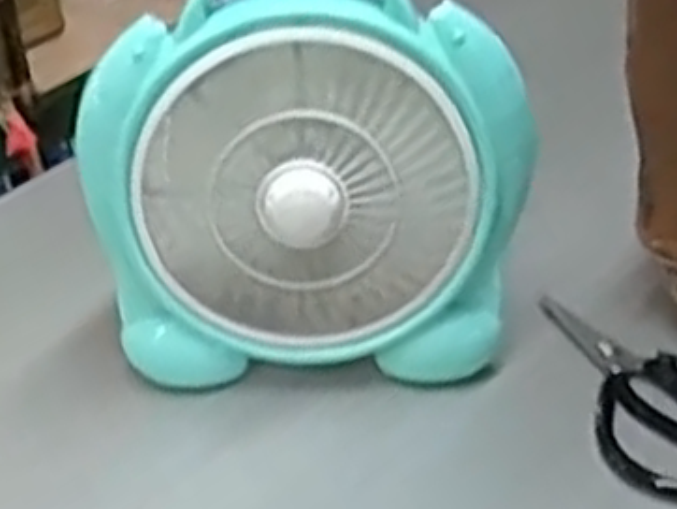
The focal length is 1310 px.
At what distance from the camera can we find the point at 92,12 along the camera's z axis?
117.8 cm

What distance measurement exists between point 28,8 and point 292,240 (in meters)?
0.509

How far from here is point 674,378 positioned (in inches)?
29.44

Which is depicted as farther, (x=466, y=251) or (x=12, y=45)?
(x=12, y=45)

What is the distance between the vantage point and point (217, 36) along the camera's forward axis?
2.238 feet

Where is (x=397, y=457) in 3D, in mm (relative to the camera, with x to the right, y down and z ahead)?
(31, 108, 700)

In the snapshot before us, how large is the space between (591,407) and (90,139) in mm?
312

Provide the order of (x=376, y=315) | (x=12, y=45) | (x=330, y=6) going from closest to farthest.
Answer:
(x=330, y=6), (x=376, y=315), (x=12, y=45)

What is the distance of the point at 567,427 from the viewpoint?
2.394 ft

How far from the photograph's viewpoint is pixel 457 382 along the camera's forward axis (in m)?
0.756

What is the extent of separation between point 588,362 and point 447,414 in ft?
0.315

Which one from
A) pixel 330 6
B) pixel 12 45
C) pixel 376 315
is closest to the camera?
pixel 330 6

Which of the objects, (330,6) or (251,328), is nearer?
(330,6)

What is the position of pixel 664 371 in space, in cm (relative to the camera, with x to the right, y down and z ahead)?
(18.3, 6.6, 75.4)

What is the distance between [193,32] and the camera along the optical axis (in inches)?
26.63

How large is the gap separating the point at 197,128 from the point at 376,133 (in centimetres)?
11.4

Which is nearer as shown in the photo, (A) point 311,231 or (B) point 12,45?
(A) point 311,231

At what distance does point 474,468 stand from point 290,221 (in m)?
0.163

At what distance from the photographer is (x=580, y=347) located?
0.784 meters

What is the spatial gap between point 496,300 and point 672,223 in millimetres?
122

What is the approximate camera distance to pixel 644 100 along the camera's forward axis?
2.404 ft

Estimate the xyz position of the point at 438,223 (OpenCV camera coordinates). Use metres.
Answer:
(0.053, -0.016, 0.713)

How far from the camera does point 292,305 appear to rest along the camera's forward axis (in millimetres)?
752
